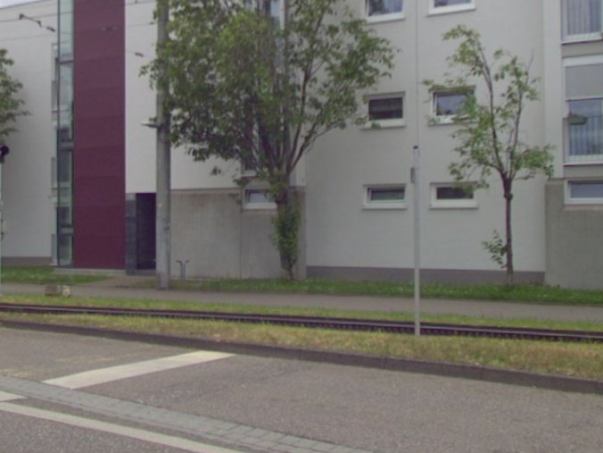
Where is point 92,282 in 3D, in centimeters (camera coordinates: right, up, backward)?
(-606, -160, -2530)

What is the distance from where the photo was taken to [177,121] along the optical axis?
21.7 m

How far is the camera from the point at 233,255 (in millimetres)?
24862

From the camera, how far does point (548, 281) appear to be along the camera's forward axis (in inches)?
859

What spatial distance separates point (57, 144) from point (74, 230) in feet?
17.2

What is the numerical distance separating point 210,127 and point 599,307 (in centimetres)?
964

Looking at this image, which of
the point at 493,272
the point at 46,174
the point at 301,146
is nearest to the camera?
the point at 493,272

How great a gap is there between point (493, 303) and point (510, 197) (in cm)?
411

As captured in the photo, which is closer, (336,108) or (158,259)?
(336,108)

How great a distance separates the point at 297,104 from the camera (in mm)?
22440

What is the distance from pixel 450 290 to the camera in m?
20.6

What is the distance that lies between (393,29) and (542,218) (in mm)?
5960

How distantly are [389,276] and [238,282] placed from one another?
4.03 m

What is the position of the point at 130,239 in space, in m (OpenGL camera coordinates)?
(-5.15, -0.40, -26.40)

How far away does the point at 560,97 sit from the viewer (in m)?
21.2

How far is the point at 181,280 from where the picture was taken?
25152mm

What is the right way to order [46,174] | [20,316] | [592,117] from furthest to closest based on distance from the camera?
[46,174] > [592,117] > [20,316]

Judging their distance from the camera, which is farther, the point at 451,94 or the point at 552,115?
the point at 451,94

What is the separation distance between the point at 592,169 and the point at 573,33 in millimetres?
3085

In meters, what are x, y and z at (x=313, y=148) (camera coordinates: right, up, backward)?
(0.27, 2.06, -24.39)

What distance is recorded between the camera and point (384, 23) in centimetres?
2356

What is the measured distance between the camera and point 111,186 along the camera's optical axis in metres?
26.8

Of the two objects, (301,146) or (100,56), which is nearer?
(301,146)
